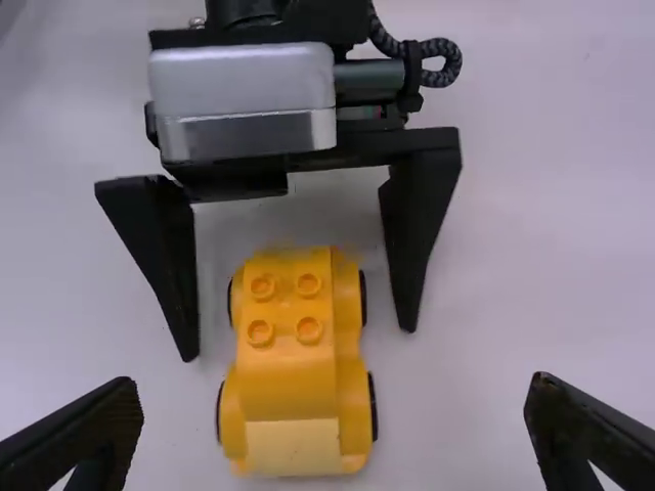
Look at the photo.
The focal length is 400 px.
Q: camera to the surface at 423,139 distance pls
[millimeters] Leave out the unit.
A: 156
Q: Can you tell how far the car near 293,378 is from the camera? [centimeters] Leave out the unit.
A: 13.1
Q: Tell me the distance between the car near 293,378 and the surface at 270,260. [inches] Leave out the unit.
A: 1.9
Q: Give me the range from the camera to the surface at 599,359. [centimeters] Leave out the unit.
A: 18.1
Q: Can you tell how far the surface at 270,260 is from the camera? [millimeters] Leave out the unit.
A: 157
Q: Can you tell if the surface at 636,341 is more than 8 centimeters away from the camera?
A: Yes
